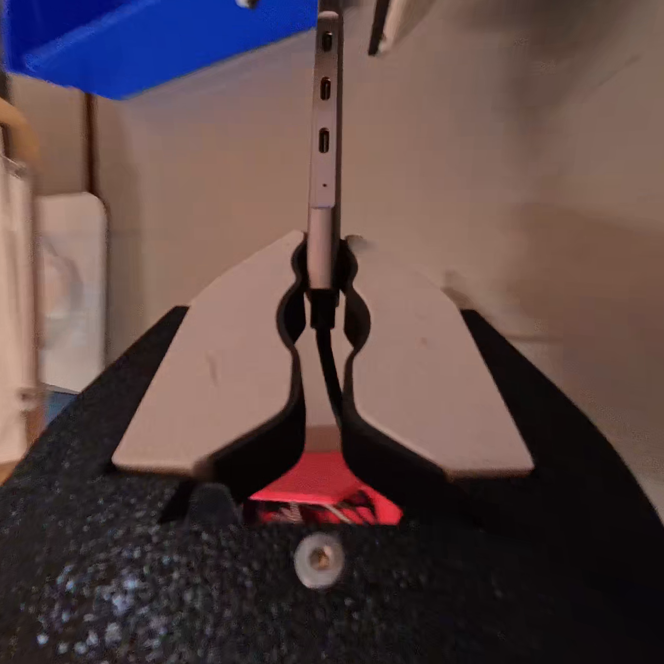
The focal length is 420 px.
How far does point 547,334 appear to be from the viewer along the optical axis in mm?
265

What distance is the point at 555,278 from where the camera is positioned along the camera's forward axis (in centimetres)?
25.9

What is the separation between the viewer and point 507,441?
0.07 meters

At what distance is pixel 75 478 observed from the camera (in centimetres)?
6.4

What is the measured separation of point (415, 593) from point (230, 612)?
0.02 metres

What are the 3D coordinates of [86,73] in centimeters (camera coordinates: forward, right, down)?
(35.0, -22.7, -24.1)

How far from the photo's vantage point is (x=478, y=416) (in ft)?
0.24

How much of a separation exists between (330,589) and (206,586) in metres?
0.01

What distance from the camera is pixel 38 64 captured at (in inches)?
12.78

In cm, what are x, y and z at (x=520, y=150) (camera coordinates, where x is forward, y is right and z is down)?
(25.6, 12.1, -11.9)

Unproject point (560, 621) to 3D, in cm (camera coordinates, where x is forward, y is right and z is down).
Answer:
(5.0, 2.4, 3.0)

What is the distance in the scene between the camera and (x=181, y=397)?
0.247ft

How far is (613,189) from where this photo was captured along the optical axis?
238 mm

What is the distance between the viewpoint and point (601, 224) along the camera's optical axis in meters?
0.24
